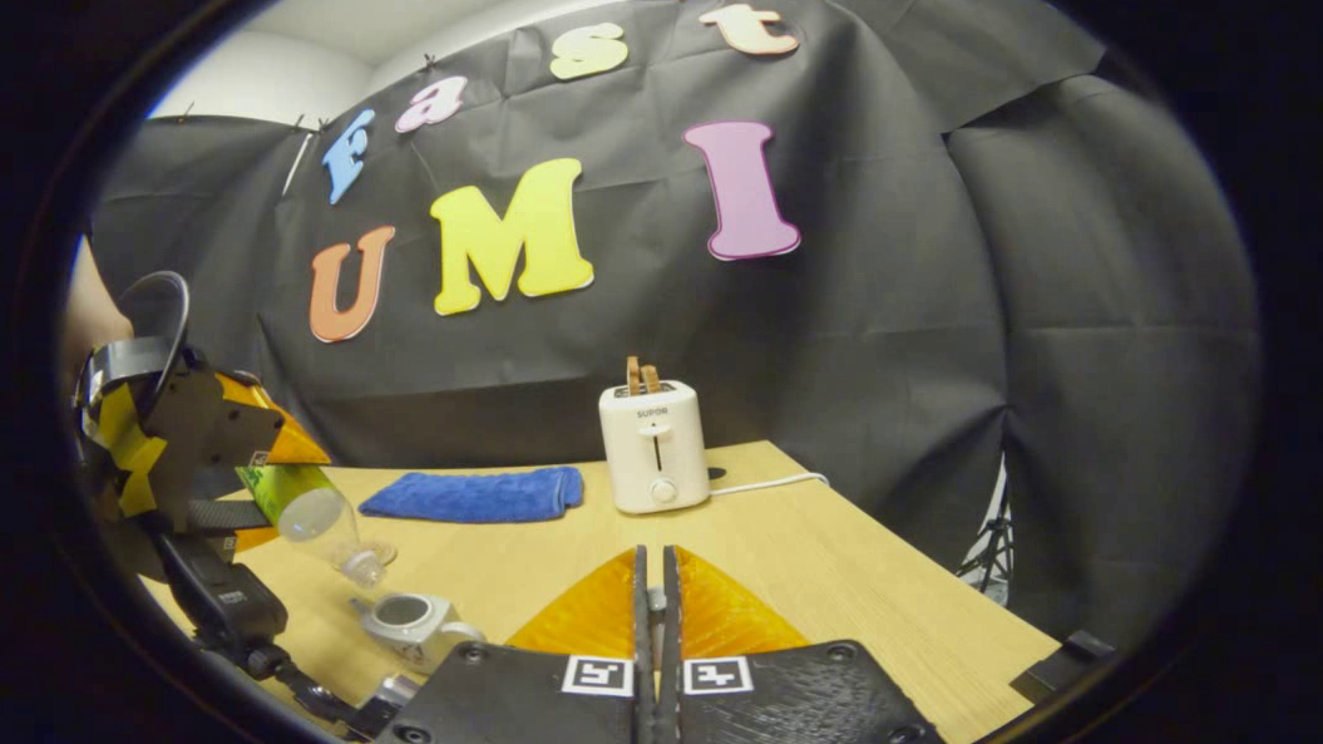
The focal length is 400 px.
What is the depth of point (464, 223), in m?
0.721
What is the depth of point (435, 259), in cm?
73.0
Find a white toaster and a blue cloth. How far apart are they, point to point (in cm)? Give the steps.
White toaster: at (647, 420), depth: about 47.0 cm
Blue cloth: at (513, 496), depth: about 53.2 cm
Gap across the image: about 24.2 cm
Depth gap = 53.2 - 47.0 = 6.2 cm
Total distance = sqrt(gap across the image^2 + depth gap^2) = sqrt(24.2^2 + 6.2^2) = 25.0 cm
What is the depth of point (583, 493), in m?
0.573
